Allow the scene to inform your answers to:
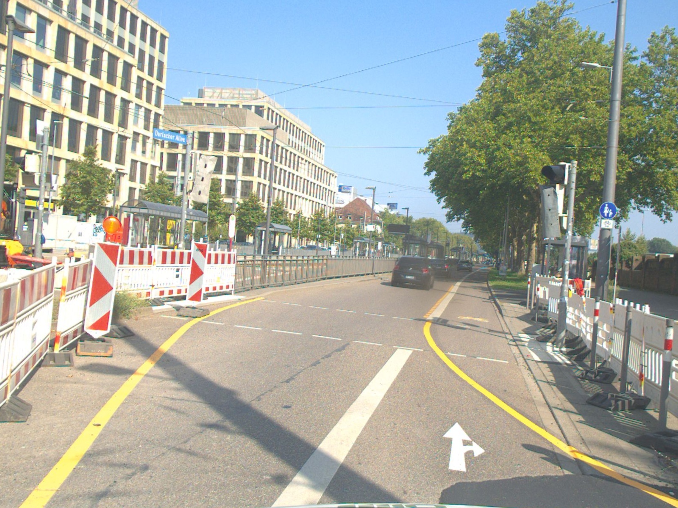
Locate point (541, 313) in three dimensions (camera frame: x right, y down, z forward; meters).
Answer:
(5.79, 1.61, 19.48)

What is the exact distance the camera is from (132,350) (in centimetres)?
791

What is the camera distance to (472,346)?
1064 centimetres

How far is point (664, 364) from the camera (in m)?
7.37

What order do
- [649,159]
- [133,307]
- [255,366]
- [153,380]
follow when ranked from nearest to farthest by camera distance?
1. [153,380]
2. [255,366]
3. [133,307]
4. [649,159]

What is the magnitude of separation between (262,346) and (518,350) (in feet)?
14.3

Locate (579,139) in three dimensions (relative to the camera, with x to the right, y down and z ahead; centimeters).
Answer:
(1364, -617, 3838)

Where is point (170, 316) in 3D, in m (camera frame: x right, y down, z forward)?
(-2.71, 0.95, 11.11)

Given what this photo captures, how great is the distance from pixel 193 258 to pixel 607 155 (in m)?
33.4

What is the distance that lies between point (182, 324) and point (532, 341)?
6.09 m

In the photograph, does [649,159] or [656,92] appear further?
[649,159]

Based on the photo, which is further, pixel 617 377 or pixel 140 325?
pixel 140 325

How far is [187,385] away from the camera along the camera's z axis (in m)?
6.45

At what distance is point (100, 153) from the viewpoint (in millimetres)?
69520

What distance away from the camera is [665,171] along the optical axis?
4371 centimetres

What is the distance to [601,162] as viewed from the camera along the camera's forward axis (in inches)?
1535

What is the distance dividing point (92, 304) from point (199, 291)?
4.23 m

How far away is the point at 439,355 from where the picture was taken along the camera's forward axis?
9632 millimetres

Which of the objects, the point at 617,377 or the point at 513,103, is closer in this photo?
the point at 617,377

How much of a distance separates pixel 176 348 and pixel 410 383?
9.46 ft

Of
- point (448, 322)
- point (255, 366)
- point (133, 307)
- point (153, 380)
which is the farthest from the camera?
point (448, 322)

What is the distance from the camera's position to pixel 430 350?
9862mm

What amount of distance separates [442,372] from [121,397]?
393 cm
